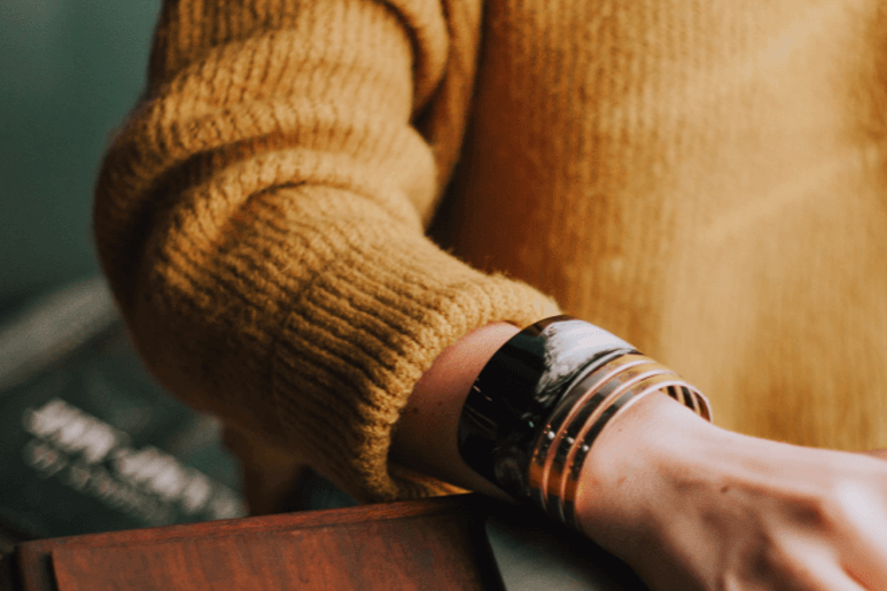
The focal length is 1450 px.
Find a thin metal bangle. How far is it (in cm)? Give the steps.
Position in the image: (608, 417)
Edges: (556, 515), (681, 378)
Size in the image = √((681 − 556)² + (515 − 378)²) = 185 px
Physical size ≈ 6.5 cm
Depth = focal length × physical size ÷ size in the image = 1450 × 6.5 ÷ 185 = 50.9 cm
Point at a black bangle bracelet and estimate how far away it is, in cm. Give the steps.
Position in the image: (555, 409)
Edges: (472, 467), (641, 353)
Size in the image = √((641 − 472)² + (467 − 353)²) = 204 px
Physical size ≈ 7.1 cm
Depth = focal length × physical size ÷ size in the image = 1450 × 7.1 ÷ 204 = 50.5 cm
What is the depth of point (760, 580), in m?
0.450
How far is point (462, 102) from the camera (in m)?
0.712
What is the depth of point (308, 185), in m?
0.587
